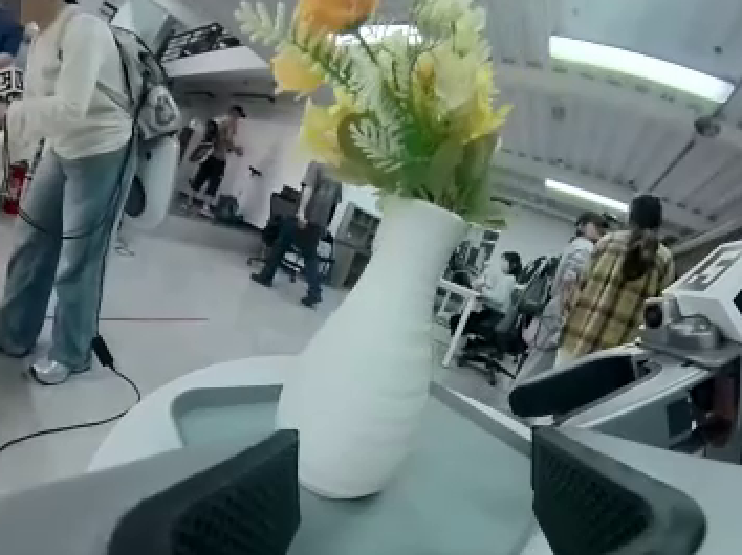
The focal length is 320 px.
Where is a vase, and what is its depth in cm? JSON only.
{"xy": [359, 386], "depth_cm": 17.4}
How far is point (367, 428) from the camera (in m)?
0.171
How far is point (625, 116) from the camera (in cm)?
257.7
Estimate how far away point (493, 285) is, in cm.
311.0
